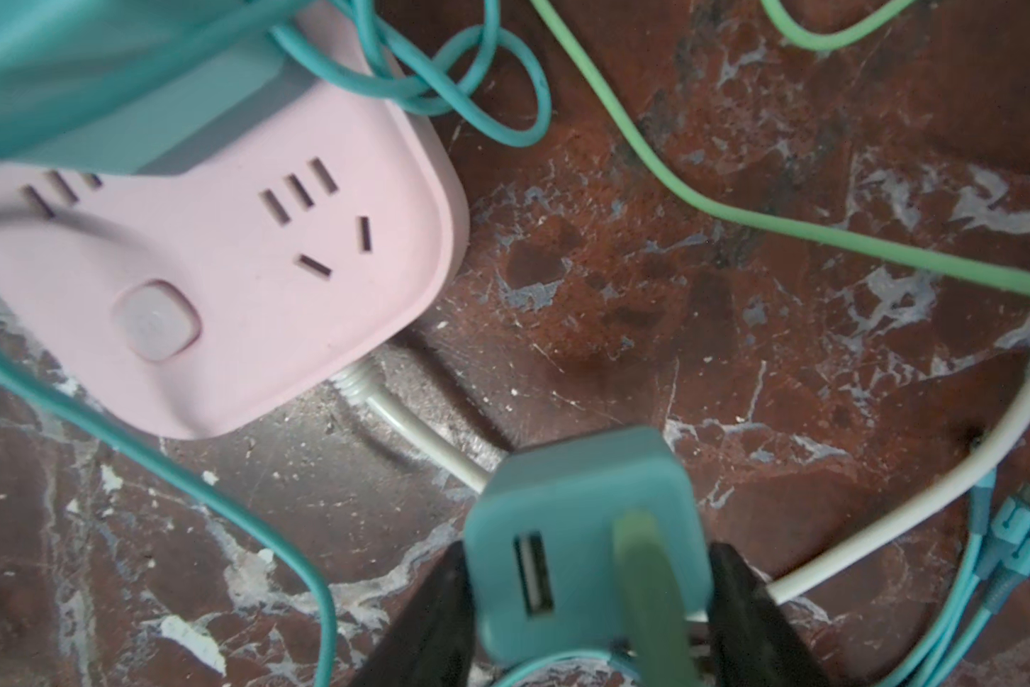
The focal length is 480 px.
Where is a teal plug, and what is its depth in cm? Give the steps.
Location: (556, 537)
Edges: (468, 570), (702, 534)
Span in pixels = √((702 − 468)² + (570 − 534)²) = 237 px
Real span ≈ 4.0 cm
Depth = focal length × real span ÷ span in pixels = 480 × 4.0 ÷ 237 = 8.1 cm
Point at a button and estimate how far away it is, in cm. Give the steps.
Location: (155, 315)
Edges: (126, 339), (187, 301)
Span in pixels = √((187 − 126)² + (339 − 301)²) = 72 px
Real span ≈ 1.6 cm
Depth = focal length × real span ÷ span in pixels = 480 × 1.6 ÷ 72 = 10.7 cm
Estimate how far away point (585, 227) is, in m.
0.143
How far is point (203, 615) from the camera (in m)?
0.162
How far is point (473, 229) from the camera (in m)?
0.140
